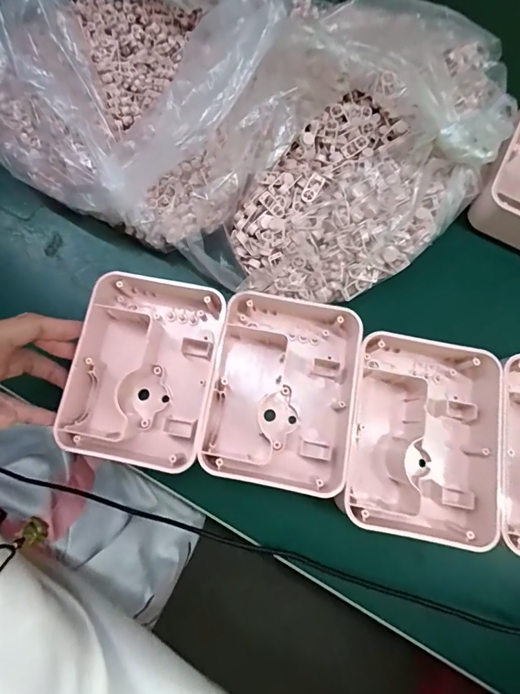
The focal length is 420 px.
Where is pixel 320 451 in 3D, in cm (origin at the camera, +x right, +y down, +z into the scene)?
(4.3, 7.4, 31.7)

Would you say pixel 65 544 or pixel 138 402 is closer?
pixel 138 402

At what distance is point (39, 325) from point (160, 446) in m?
0.123

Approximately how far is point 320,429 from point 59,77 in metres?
0.352

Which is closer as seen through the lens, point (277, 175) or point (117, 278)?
point (117, 278)

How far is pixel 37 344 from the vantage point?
0.287 meters

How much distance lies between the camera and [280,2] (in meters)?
0.260

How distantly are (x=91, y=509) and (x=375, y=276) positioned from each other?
1.093 ft

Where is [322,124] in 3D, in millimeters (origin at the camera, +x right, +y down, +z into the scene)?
(54, -194, 345)

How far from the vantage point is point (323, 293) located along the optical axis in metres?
0.327

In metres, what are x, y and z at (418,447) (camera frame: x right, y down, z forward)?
(0.115, 0.071, 0.316)

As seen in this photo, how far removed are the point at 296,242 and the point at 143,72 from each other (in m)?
0.212

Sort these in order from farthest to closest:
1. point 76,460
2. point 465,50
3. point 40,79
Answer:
point 76,460
point 465,50
point 40,79

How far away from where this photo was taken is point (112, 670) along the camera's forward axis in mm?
249

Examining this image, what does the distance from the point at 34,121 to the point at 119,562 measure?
0.389m

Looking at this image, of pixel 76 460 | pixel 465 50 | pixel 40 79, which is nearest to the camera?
pixel 40 79

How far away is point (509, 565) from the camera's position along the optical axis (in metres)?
0.361

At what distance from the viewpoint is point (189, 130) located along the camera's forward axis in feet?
0.913

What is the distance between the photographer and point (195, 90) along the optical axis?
0.865 feet

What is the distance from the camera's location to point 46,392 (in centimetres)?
30.1

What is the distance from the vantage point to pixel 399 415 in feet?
1.061

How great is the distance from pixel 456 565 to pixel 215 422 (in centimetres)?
23.4

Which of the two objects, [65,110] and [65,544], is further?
[65,544]
